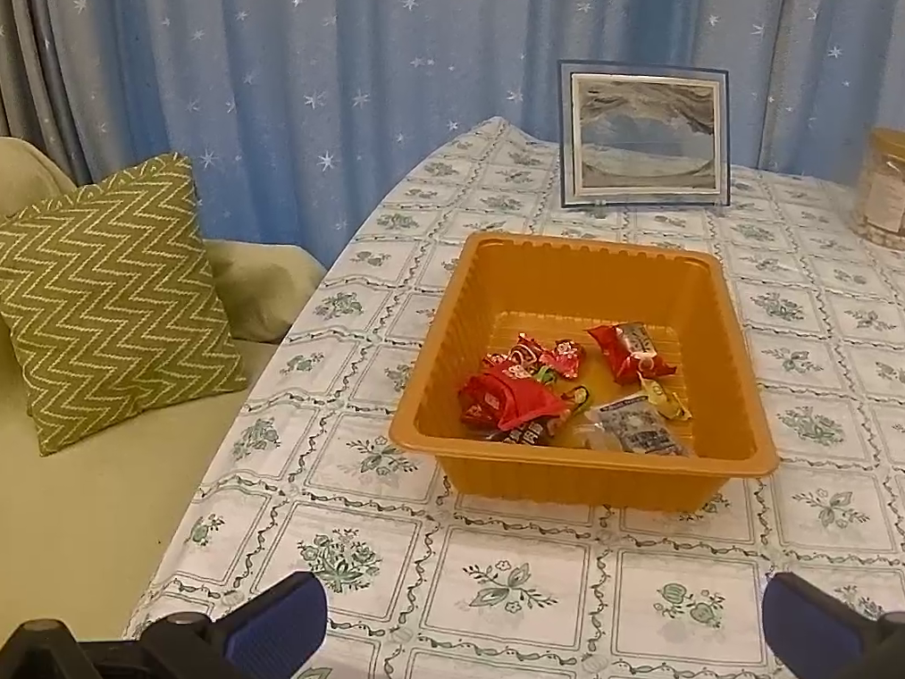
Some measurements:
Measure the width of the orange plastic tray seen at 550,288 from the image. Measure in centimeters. 21.5cm
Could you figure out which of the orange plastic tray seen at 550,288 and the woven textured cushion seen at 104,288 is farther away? the woven textured cushion
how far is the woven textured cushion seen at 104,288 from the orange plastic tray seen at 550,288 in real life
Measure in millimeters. 731mm
